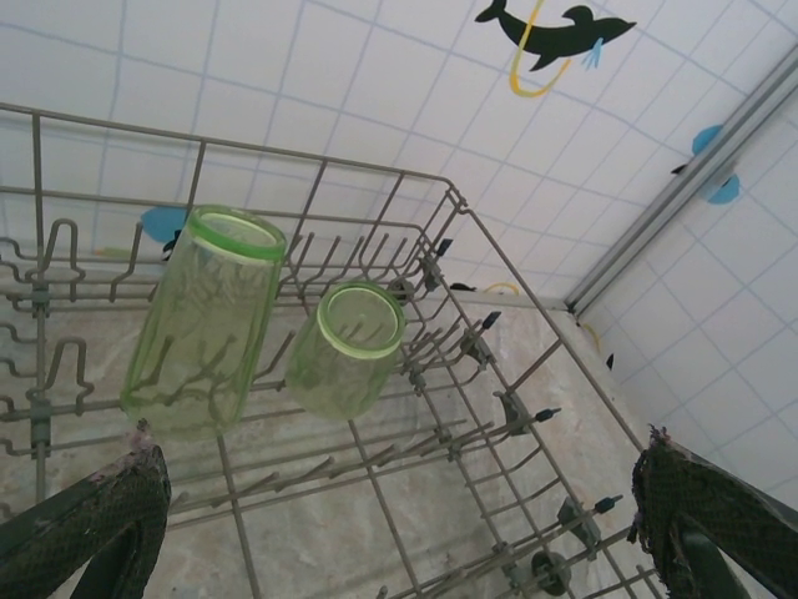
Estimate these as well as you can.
1. Any idea how wide the green tumbler seen at (197, 350) is, in centimeters?
approx. 7.1 cm
2. If I'm looking through this camera, how far away is the dish rack seen at (56, 277), in centimeters?
approx. 42.5 cm
3. Could you estimate how far the green tumbler seen at (197, 350) is from the camera, in centimeters?
approx. 30.3 cm
4. dist the dish rack seen at (56, 277) to the green tumbler seen at (197, 350), in centimeters?
approx. 22.0 cm
